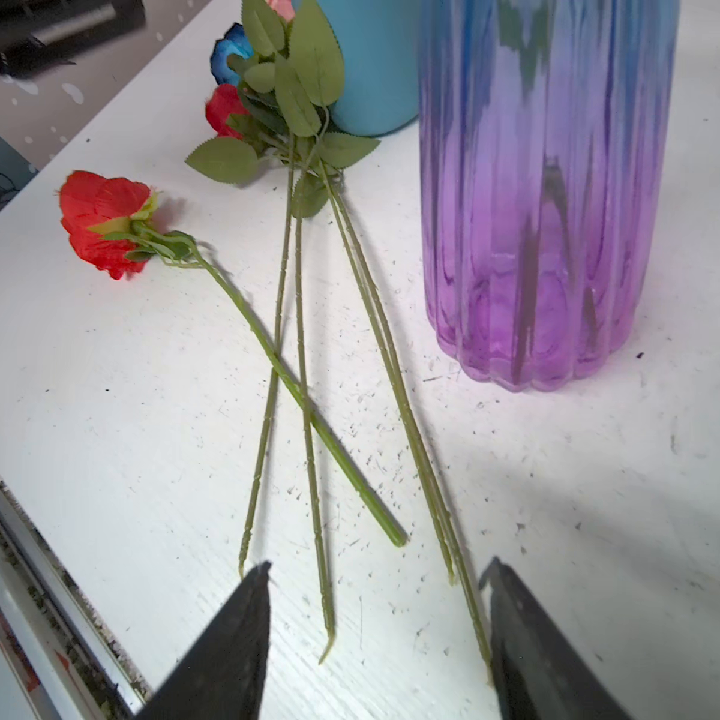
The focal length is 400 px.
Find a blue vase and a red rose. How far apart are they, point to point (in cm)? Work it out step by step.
Blue vase: pixel (376, 28), depth ≈ 28.6 cm
Red rose: pixel (99, 203), depth ≈ 33.8 cm
Gap across the image ≈ 25.2 cm
Depth gap = 33.8 - 28.6 = 5.2 cm
Total distance = sqrt(gap across the image^2 + depth gap^2) = sqrt(25.2^2 + 5.2^2) = 25.7 cm
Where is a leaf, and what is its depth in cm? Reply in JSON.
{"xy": [316, 56], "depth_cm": 30.0}
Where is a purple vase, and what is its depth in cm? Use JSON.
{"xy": [544, 93], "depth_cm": 10.3}
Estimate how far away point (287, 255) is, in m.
0.326
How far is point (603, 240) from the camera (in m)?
0.140
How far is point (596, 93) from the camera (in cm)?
10.4
